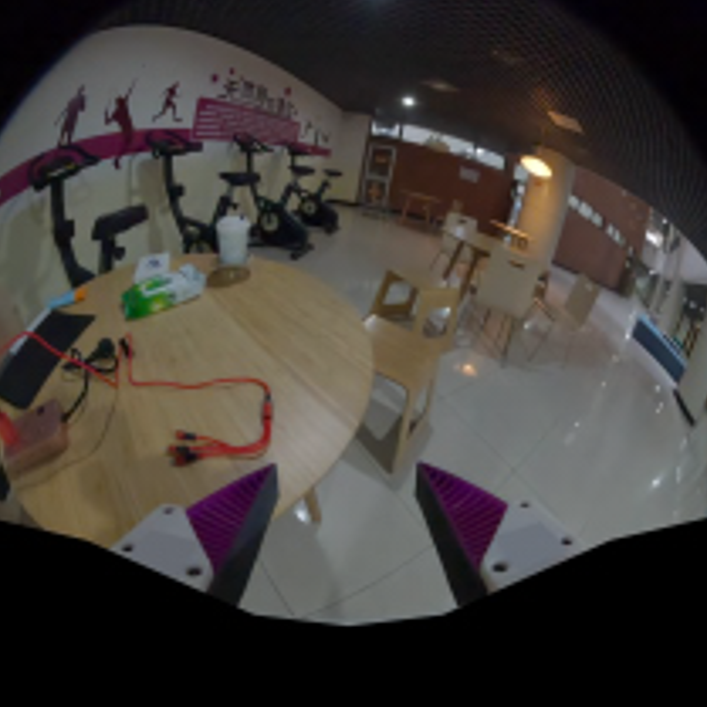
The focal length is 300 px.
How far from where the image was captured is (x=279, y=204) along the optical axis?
2.963 m

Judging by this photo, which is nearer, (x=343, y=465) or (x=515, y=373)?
(x=343, y=465)

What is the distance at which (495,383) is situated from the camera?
194.4 cm

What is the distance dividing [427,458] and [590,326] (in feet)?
14.285

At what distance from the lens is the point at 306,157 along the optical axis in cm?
481.1

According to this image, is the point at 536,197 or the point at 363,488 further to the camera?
the point at 536,197

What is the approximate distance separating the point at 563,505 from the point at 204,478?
5.573 feet

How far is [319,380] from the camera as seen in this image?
17.93 inches

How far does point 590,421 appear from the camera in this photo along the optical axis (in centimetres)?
174.1

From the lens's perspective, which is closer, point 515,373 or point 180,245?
point 515,373

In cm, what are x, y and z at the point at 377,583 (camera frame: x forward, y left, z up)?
(81.4, -8.9, -82.1)

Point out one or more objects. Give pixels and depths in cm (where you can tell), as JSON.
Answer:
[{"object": "round wooden bench", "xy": [292, 353], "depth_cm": 49.9}, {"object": "red cable", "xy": [265, 427]}]

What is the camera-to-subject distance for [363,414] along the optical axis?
414 millimetres

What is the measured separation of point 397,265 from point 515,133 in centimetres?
486.8

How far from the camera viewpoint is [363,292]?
2.859 metres

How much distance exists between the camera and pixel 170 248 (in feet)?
7.694

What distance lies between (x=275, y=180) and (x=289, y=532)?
454.1cm

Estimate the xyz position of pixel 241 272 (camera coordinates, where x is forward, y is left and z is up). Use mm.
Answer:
(703, 285, 209)
